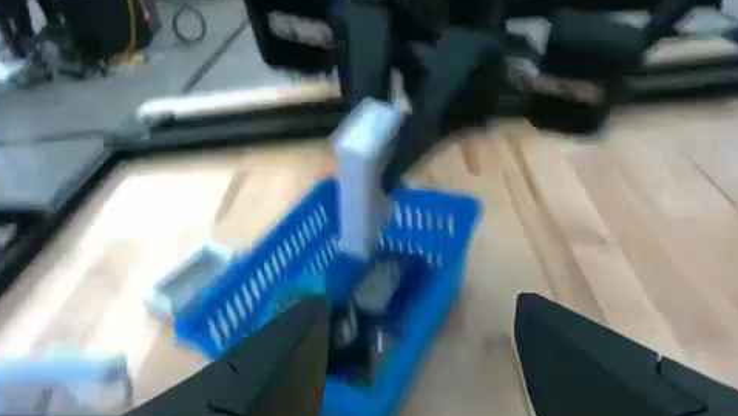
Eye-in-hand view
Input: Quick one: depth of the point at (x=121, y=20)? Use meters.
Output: 3.93
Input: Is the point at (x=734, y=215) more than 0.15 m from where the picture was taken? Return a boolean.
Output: True
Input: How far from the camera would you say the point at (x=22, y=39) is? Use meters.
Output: 3.92
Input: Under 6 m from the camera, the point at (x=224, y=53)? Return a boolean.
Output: True
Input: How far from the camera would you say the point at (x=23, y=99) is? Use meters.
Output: 3.70
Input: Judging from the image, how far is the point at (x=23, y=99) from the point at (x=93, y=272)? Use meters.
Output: 4.13
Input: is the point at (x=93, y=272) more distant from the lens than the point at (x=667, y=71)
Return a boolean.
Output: False
